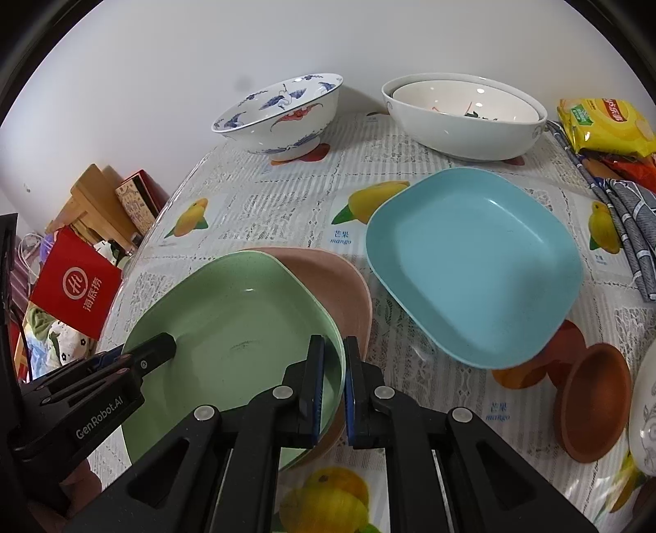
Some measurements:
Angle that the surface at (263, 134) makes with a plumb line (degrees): 22
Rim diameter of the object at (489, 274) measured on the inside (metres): 0.142
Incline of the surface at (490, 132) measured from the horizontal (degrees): 73
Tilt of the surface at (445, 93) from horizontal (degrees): 56
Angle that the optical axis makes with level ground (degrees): 53
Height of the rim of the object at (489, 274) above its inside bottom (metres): 0.023
